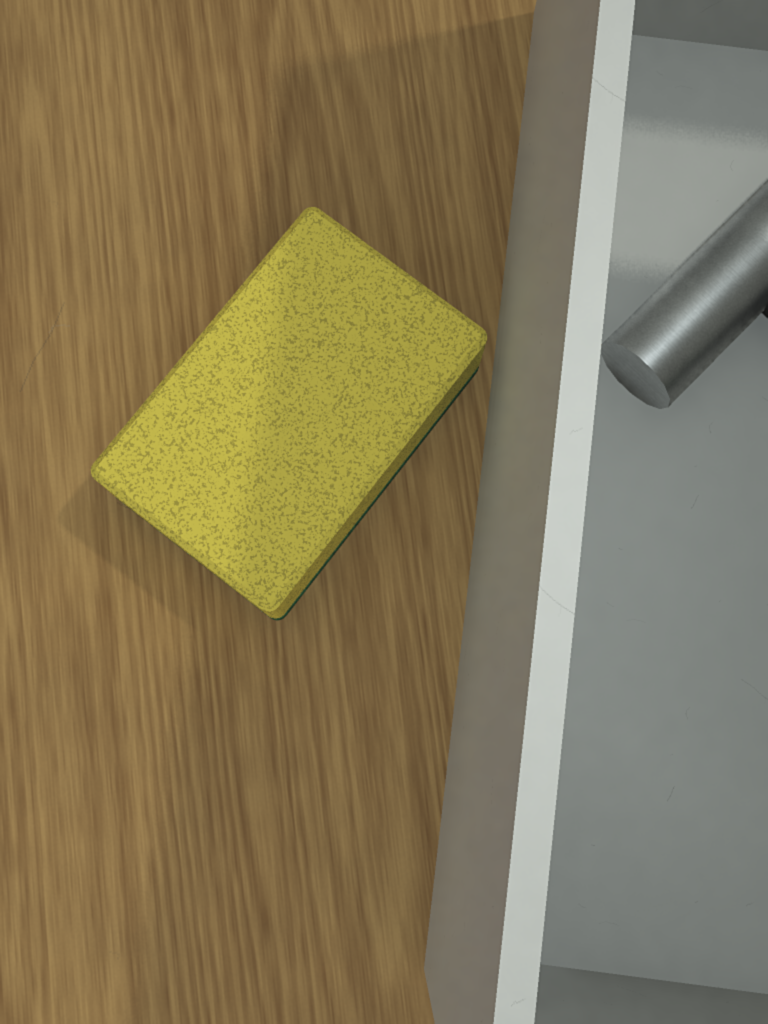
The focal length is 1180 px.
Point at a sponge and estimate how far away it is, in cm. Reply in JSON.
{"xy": [292, 412], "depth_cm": 32.9}
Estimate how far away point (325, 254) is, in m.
0.338
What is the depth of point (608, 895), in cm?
33.5
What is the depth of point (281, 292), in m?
0.335
